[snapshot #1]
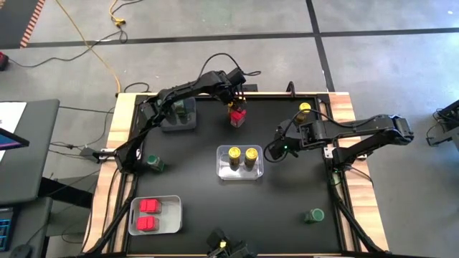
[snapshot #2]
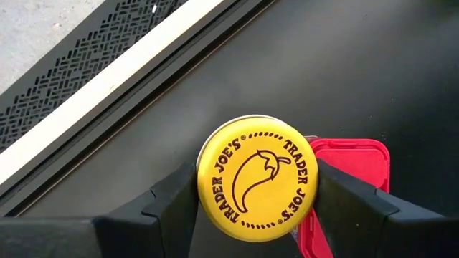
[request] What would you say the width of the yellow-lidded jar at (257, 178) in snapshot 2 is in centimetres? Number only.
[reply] 4.7
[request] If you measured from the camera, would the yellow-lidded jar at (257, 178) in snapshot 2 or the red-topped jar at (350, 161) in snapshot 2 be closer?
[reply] yellow-lidded jar
